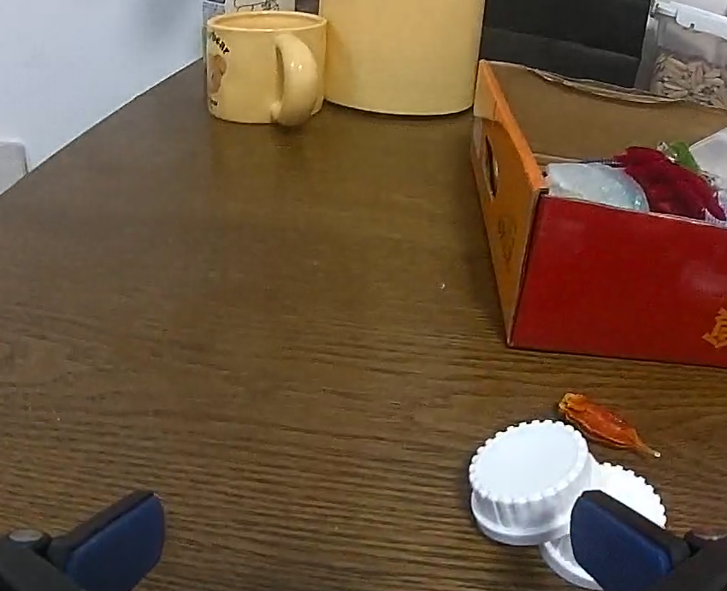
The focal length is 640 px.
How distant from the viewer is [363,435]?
0.219m

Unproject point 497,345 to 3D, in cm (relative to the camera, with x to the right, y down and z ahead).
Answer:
(5.6, 2.1, 26.5)

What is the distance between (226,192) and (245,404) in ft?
0.597

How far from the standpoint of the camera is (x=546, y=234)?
228 mm

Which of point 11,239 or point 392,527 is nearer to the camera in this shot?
point 392,527

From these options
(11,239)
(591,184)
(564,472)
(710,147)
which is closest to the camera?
(564,472)

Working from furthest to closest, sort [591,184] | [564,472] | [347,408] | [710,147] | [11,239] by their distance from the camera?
[710,147]
[11,239]
[591,184]
[347,408]
[564,472]

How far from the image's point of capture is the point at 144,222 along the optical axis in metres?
0.342

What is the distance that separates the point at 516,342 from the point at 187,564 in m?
0.158

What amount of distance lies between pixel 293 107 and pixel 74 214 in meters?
0.170

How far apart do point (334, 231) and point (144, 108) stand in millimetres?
276

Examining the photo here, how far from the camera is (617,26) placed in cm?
55.9

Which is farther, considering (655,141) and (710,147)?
(655,141)

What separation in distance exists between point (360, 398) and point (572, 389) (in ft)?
0.280

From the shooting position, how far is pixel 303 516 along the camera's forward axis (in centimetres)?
18.9

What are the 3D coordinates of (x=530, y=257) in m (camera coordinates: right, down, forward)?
(0.063, -0.015, 0.237)

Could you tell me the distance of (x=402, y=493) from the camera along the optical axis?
7.80 inches

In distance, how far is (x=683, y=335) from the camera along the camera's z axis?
24.8cm

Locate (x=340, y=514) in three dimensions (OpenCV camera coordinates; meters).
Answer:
(-0.007, 0.068, 0.190)

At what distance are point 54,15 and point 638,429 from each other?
874 mm

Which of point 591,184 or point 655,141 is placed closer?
point 591,184

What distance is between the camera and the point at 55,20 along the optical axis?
2.484ft

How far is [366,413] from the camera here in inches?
8.99
